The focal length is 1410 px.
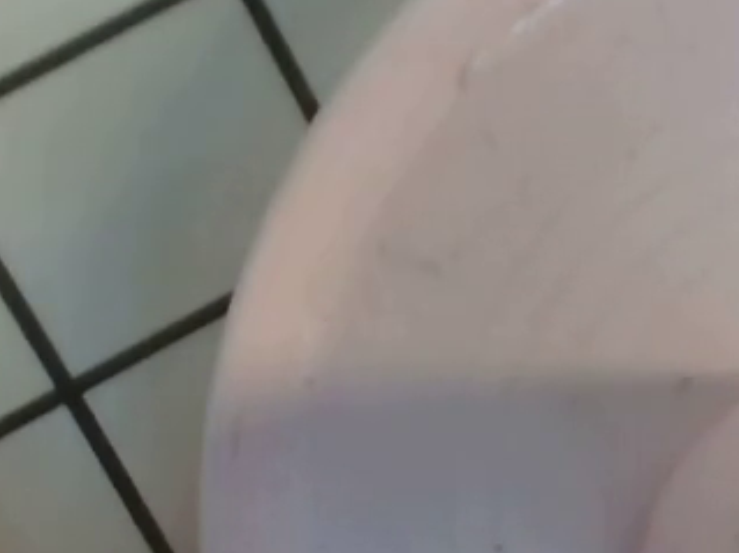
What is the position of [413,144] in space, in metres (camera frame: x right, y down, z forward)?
(0.006, -0.019, 0.208)

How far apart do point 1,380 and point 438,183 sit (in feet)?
0.24

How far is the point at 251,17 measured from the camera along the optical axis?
217mm

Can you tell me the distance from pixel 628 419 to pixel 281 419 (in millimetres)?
54

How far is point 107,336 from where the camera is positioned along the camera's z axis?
214mm

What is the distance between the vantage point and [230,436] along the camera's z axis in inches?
7.92

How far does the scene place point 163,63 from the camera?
0.703 feet

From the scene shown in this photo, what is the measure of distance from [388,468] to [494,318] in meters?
0.03

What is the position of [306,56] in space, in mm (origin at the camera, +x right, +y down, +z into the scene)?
(-10, -34, 216)

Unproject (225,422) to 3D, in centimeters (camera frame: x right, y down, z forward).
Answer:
(-2.0, 2.1, 20.1)

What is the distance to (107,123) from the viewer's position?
8.40 inches

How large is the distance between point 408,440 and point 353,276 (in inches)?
1.03

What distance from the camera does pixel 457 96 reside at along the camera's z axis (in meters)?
0.21

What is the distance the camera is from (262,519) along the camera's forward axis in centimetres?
20.4

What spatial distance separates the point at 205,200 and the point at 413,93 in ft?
0.12

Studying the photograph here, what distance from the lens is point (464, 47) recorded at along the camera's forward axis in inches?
8.13

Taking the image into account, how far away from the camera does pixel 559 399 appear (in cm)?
21.4
